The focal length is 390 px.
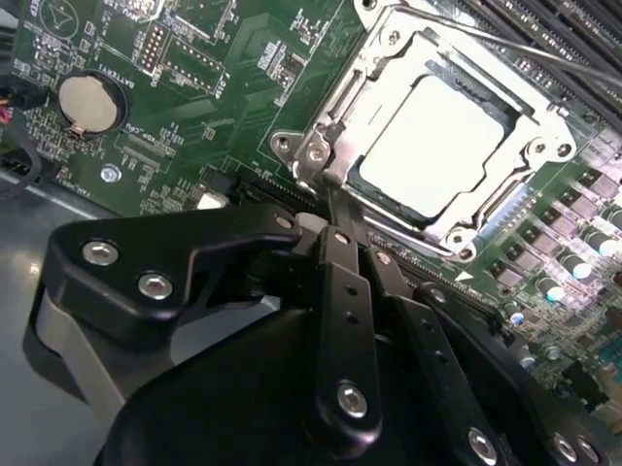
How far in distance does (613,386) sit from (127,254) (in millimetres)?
243

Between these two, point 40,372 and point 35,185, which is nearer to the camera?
point 40,372

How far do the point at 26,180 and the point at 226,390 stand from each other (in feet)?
0.410

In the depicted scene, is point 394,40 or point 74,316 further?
point 394,40

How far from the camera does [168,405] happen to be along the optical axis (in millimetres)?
56

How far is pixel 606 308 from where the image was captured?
0.623ft

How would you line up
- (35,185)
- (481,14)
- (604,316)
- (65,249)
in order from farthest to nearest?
(604,316), (35,185), (481,14), (65,249)

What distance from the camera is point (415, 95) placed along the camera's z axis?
0.134m

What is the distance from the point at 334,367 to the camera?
2.66 inches

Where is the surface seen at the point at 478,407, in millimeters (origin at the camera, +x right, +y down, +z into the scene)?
(33, 34, 74)

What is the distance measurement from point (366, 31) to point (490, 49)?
4.4 centimetres

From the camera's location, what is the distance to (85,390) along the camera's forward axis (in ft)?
0.222

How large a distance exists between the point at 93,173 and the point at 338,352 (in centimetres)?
13.4

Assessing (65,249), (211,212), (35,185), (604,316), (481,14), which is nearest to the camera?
(65,249)

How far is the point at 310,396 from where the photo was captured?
0.205 ft

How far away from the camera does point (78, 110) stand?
5.40 inches

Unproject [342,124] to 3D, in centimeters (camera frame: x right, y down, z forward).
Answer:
(1.2, -3.9, 14.0)

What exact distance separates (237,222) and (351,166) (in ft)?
0.204

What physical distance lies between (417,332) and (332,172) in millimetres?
77

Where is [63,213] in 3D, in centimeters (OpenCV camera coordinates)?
(-9.8, -0.7, 15.2)

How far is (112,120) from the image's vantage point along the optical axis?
139 millimetres

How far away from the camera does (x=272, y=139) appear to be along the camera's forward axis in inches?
5.81

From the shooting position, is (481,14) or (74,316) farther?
(481,14)
